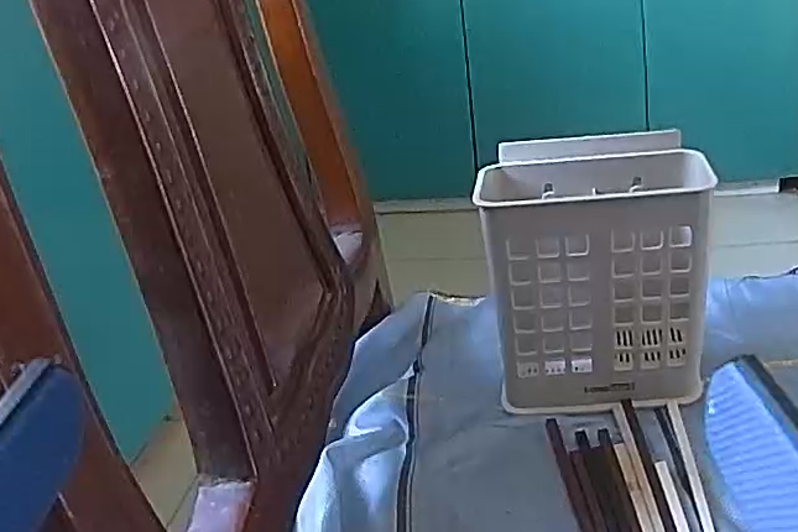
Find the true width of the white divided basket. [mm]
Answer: 135 mm
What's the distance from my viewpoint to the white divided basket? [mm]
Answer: 434 mm
